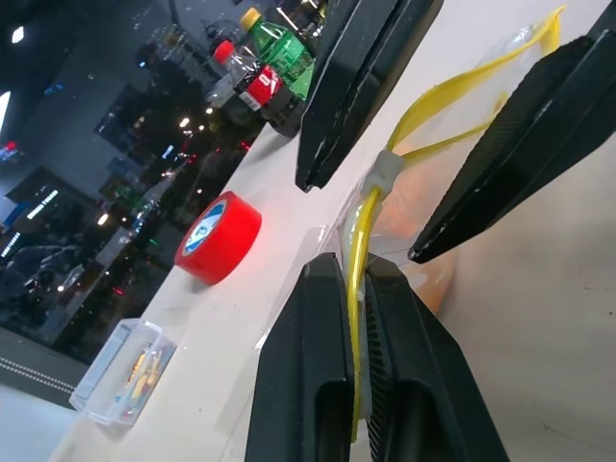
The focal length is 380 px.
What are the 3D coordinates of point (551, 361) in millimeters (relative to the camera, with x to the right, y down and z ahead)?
(83, 43, 129)

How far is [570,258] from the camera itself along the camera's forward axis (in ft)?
0.477

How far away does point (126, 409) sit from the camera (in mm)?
359

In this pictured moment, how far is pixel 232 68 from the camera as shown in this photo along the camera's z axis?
1.601 feet

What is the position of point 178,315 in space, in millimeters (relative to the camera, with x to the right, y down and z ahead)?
(-156, 96, 453)

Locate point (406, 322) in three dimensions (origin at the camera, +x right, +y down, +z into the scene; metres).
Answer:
(0.017, 0.016, 0.068)

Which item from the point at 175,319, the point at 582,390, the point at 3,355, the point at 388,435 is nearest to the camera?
the point at 388,435

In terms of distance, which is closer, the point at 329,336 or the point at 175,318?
the point at 329,336

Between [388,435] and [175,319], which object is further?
[175,319]

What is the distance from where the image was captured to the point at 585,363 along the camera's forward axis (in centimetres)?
12.1

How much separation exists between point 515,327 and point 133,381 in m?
0.357

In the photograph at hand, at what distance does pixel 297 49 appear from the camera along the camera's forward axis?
1.697 ft

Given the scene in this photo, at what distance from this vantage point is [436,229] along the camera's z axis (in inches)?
3.09

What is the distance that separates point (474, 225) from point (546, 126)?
0.022 meters

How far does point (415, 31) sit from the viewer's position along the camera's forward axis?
0.219 ft

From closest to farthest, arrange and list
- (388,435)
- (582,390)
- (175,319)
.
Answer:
(388,435) → (582,390) → (175,319)

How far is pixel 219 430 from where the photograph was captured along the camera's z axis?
0.249 metres

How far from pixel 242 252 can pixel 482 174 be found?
1.175 ft

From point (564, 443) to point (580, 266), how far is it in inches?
2.49

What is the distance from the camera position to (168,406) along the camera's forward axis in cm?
32.8

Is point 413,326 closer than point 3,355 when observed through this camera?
Yes
